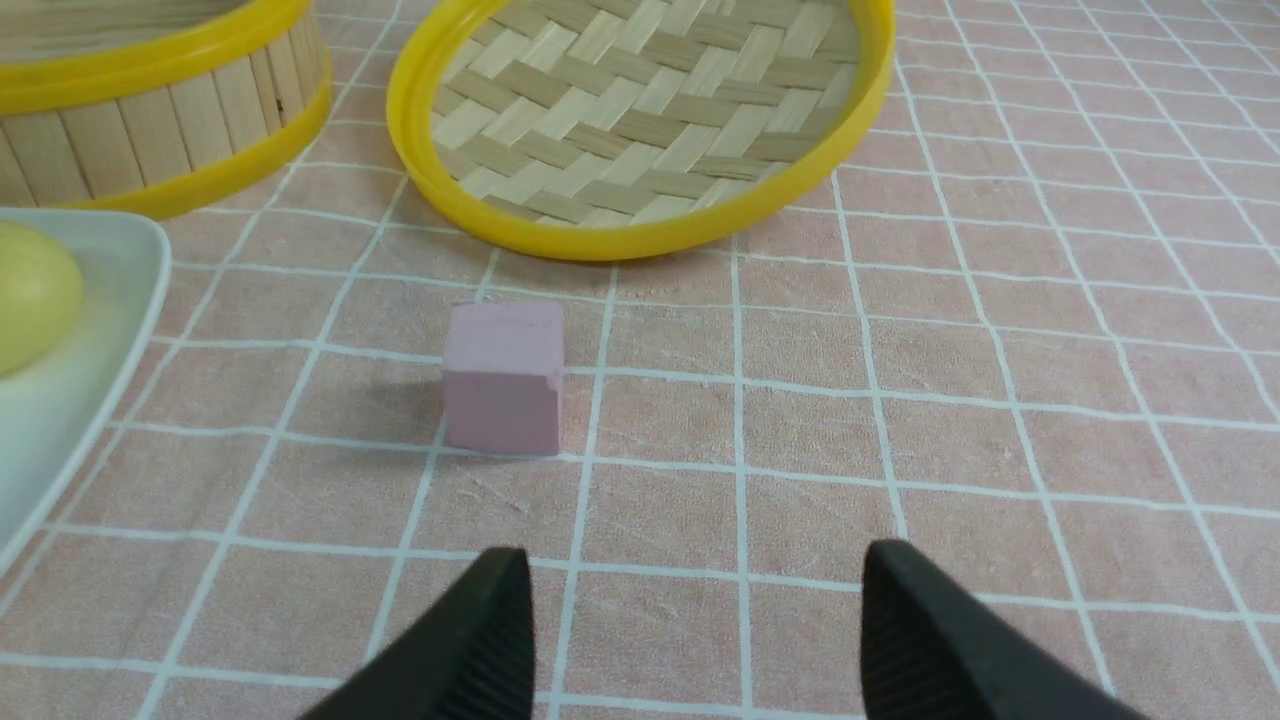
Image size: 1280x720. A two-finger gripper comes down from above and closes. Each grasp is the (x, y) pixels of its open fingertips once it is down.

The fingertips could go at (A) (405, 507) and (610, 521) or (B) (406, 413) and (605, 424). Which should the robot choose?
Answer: B

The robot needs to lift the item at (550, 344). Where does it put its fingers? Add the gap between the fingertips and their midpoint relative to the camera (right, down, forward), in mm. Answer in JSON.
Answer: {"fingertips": [[422, 393], [597, 398]], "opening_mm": 56, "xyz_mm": [-48, 6, 292]}

